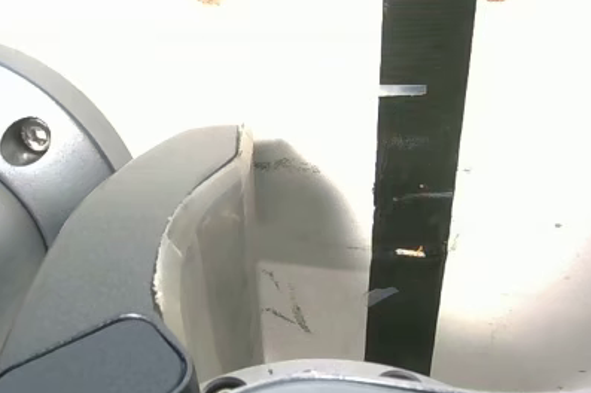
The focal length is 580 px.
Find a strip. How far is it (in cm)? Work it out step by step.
Position in the image: (426, 128)
Edge pixels: (377, 144), (457, 153)
Size in the image = sqrt((457 - 377)^2 + (153 - 144)^2) = 81 px
Actual size: about 2.0 cm
Depth = focal length * actual size / size in the image = 580 * 2.0 / 81 = 14.3 cm
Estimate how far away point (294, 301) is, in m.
0.181
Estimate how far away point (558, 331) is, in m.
0.164
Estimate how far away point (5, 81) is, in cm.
15.3
